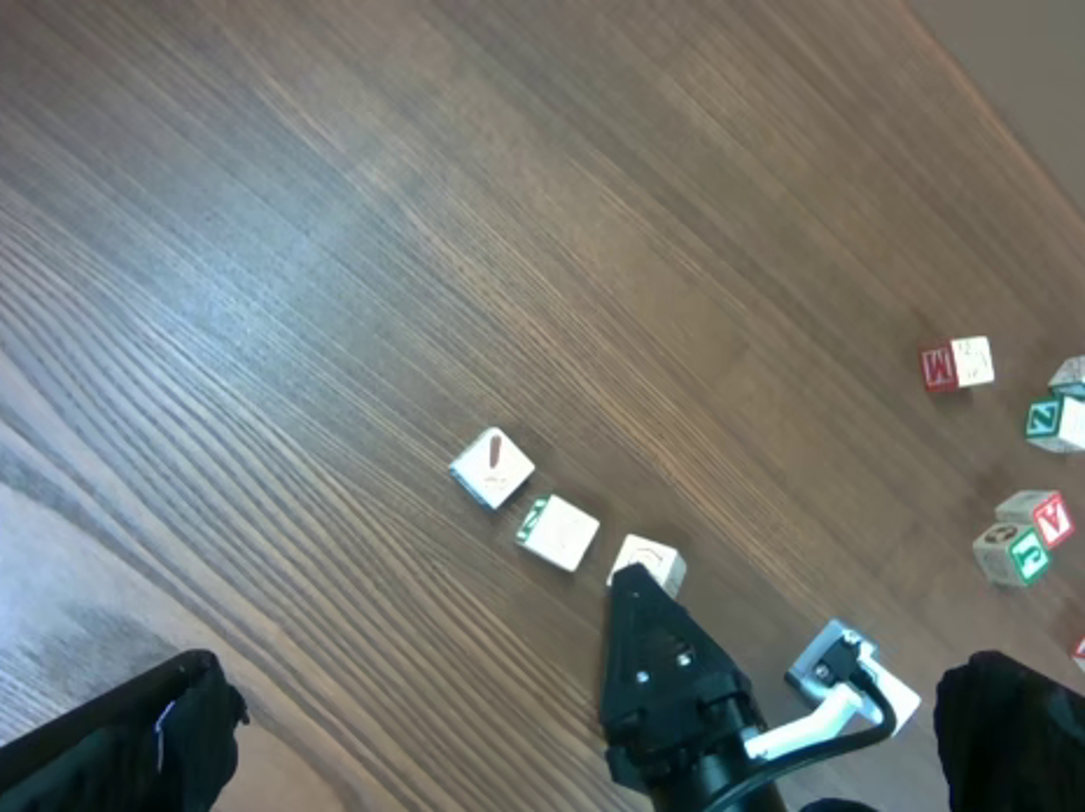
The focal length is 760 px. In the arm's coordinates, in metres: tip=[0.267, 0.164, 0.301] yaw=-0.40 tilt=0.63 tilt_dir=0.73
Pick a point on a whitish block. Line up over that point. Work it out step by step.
Whitish block: pixel (556, 535)
Going straight down, the gripper lands at: (414, 545)
Offset right in the image ≈ 0.069 m
Offset up in the image ≈ 0.006 m
Image right, in the arm's axes = (cos(yaw), sin(yaw)) = (cos(-0.40), sin(-0.40)) = (0.921, -0.389)
Image up, in the arm's axes = (-sin(yaw), cos(yaw)) = (0.389, 0.921)
Move = offset right × image right + offset up × image up = 0.069 × (0.921, -0.389) + 0.006 × (0.389, 0.921) = (0.066, -0.021) m
Target = tip + move = (0.267, 0.164) + (0.066, -0.021) = (0.333, 0.143) m
Length of the move = √(0.066² + (-0.021)²) = 0.069 m
Lined up already (within 0.02 m)? 0.069 ≥ 0.02, so no
